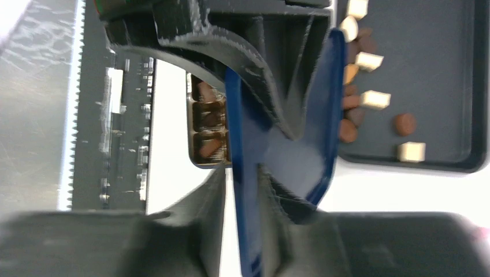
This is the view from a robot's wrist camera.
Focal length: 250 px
- The black tray at (431, 33) sits on which side of the fingers, left or right?
- right
- What is the current distance between the fingertips and the chocolate at (405, 122)? (in m)
- 0.338 m
- Report the distance the black tray at (431, 33) lies ahead of the fingertips along the gripper's heading. (in m)
- 0.307 m
